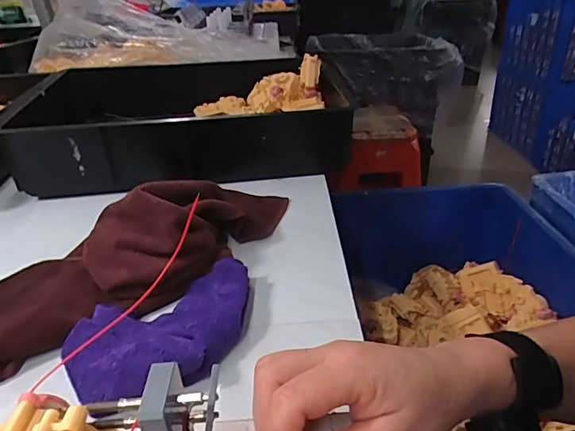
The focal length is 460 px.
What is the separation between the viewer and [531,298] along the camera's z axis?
658 millimetres

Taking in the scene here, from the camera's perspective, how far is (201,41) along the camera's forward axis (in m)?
0.90

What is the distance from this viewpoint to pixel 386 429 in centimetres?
23.2

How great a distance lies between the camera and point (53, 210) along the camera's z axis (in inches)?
25.19

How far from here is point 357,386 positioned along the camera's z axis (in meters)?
0.23

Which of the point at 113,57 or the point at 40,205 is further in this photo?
the point at 113,57

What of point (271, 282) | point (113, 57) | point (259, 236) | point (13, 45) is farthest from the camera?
point (13, 45)

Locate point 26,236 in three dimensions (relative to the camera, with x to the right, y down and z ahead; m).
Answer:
(-0.330, 0.026, 0.594)

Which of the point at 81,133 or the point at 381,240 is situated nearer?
the point at 81,133

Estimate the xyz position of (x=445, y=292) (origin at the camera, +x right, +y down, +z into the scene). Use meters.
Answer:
(0.270, 0.131, 0.768)

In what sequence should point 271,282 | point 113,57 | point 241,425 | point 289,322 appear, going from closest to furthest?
point 241,425 → point 289,322 → point 271,282 → point 113,57

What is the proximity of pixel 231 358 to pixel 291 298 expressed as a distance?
9.0 centimetres

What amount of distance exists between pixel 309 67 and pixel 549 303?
0.55 m

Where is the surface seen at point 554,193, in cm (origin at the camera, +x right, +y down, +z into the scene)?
(46.0, -3.8, 76.5)

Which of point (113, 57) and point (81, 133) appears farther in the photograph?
point (113, 57)

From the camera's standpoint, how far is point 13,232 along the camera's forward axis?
23.46 inches

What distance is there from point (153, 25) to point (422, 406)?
34.99 inches

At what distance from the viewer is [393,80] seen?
2167 millimetres

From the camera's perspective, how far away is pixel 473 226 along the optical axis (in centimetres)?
82.6

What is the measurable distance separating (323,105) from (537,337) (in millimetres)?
572

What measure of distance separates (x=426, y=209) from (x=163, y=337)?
1.882 ft

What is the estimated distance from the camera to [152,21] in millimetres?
912

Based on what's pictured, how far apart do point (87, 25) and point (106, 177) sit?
0.50m
